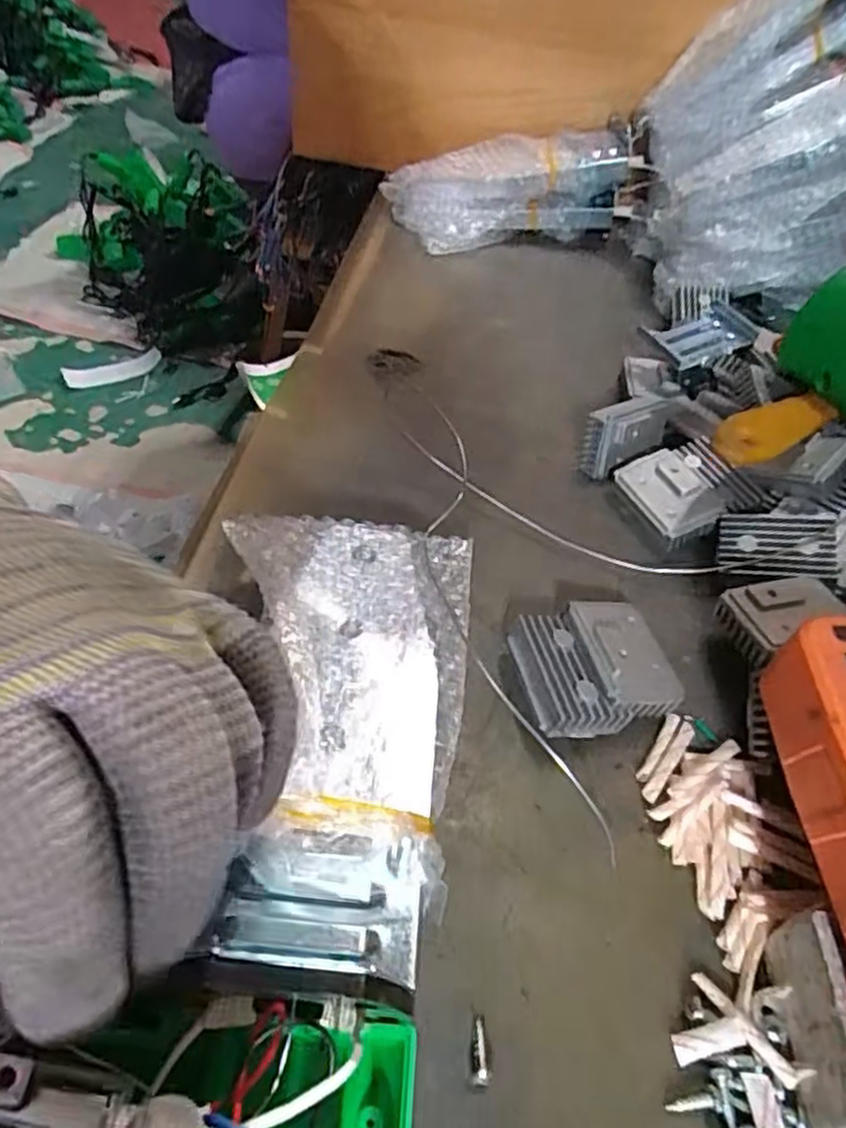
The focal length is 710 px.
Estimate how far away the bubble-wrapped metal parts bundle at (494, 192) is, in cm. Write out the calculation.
Edge pixels: (382, 193), (642, 163)
Actual size: about 19.4 cm
Size in pixels = sqrt((642 - 382)^2 + (193 - 163)^2) = 262 px
Distance from the camera = focal length * actual size / size in pixels = 710 * 19.4 / 262 = 52.6 cm
